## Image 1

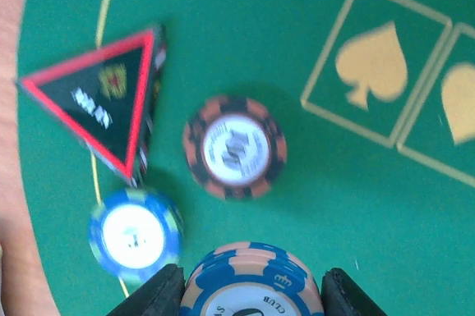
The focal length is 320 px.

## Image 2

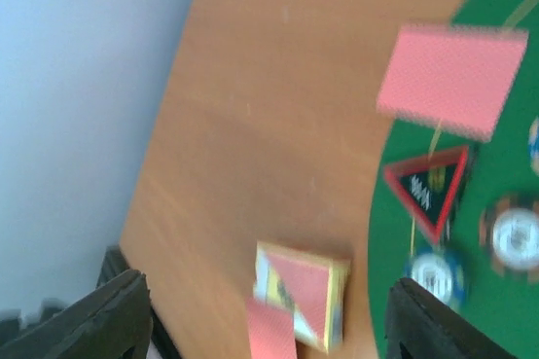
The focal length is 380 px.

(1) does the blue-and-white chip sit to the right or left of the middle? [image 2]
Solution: Right.
